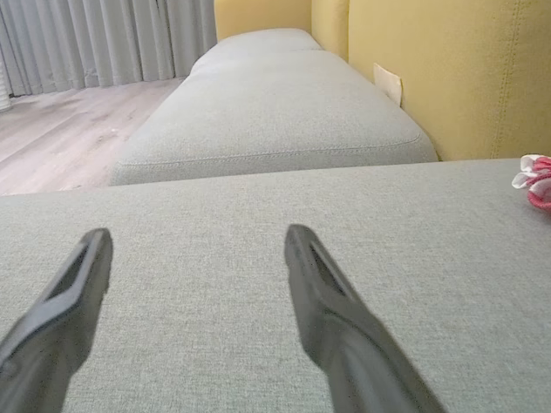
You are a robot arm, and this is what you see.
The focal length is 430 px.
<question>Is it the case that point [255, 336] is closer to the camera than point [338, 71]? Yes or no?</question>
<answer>yes</answer>
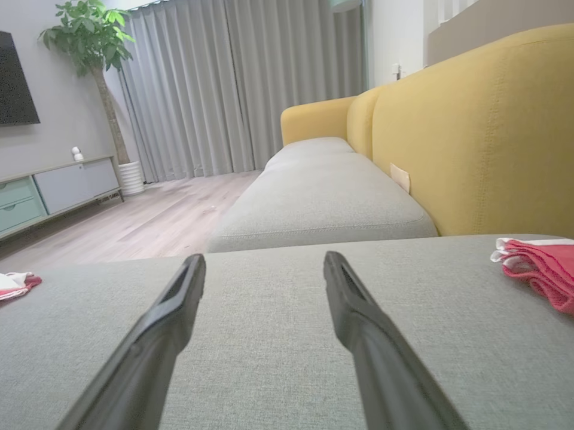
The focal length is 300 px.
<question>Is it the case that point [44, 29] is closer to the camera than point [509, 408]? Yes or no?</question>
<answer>no</answer>
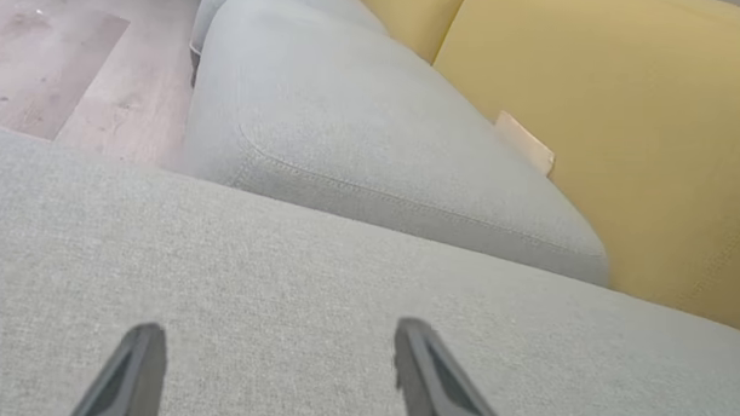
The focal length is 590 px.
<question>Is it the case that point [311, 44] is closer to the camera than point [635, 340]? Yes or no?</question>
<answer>no</answer>
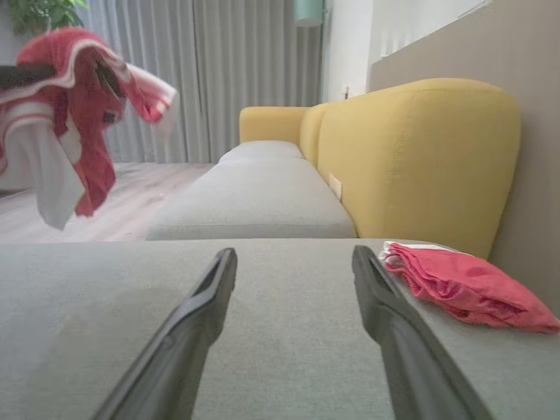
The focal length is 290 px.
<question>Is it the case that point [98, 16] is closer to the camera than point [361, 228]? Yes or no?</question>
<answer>no</answer>
